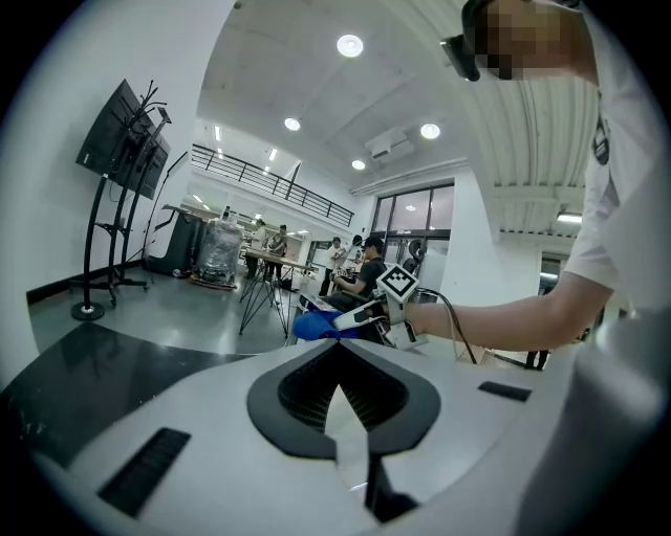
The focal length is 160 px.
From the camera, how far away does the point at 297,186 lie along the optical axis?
19.550 ft

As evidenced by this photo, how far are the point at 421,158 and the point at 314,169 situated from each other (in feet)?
14.02

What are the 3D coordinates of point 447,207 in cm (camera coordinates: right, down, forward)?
(354.9, -182.4, 429.5)

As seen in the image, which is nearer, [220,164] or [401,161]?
[220,164]

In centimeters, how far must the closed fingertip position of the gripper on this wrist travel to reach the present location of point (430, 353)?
265.5

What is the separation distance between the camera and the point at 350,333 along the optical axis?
0.29m

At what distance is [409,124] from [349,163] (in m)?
3.01

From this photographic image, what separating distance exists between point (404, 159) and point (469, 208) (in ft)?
10.15

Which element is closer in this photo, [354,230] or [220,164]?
[220,164]

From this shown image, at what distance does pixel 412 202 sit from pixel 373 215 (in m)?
1.82

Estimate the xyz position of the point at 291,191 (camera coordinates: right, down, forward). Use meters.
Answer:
(-1.765, -2.997, 5.968)

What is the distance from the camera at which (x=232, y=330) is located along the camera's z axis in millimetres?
1270

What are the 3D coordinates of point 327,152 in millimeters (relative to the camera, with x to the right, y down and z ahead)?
(-332, -4680, 5771)

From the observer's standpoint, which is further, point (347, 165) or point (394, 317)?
point (347, 165)

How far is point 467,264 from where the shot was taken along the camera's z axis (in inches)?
133.31

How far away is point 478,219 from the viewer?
3.25 metres

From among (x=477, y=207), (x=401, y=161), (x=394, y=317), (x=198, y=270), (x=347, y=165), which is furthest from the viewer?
(x=347, y=165)

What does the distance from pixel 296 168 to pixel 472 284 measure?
291.11 inches

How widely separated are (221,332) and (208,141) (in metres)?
8.41

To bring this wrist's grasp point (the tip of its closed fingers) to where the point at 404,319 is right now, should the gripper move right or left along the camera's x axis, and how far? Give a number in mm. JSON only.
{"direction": "right", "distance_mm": 119}

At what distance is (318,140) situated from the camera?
5.11 meters

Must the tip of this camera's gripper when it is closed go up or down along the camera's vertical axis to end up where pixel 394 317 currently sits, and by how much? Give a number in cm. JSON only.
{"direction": "down", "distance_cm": 4.2}

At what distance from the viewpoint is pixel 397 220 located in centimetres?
587.7

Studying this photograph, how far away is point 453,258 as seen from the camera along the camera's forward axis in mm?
3709

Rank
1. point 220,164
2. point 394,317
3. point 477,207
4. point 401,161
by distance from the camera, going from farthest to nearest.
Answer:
1. point 401,161
2. point 220,164
3. point 477,207
4. point 394,317

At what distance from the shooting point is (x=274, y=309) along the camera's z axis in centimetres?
215.4

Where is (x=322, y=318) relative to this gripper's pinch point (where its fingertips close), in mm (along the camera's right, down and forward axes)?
(-34, 53, 193)
